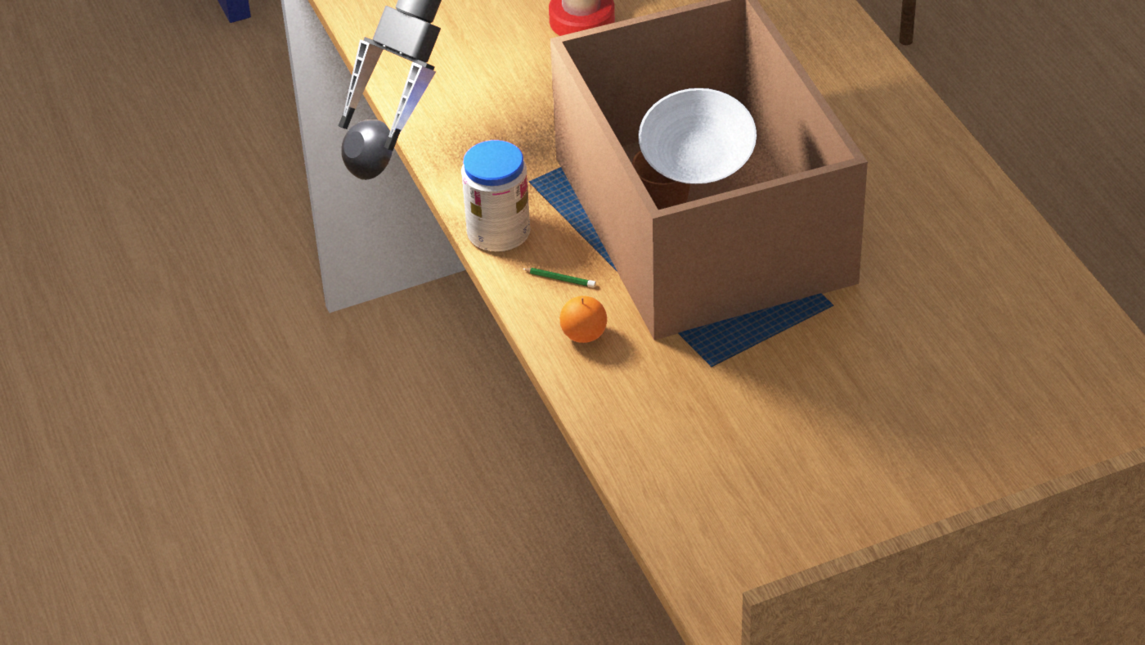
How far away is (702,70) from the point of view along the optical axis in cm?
346.2

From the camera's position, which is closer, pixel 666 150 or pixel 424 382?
pixel 666 150

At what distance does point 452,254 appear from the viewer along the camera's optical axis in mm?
4500

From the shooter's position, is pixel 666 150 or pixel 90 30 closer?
pixel 666 150

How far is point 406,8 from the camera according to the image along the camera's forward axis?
3.294m

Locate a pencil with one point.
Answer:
[561, 277]

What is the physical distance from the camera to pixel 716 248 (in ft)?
10.326

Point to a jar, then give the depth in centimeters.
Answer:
(496,196), 327.8 centimeters

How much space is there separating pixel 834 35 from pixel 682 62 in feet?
1.148

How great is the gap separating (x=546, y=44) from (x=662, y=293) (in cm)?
66.6

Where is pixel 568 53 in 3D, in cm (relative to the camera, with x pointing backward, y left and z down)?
(-335.5, 0.5, -37.5)

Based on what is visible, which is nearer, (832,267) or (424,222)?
(832,267)

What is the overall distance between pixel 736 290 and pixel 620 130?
388 mm

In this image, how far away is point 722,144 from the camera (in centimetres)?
327.4

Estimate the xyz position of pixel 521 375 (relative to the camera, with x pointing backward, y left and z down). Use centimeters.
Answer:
(-433.9, 9.2, 9.5)

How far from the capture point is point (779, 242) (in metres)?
3.181

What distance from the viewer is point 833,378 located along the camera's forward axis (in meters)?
3.164

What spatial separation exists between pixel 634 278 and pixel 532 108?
450 millimetres

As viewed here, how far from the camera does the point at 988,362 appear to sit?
10.419ft
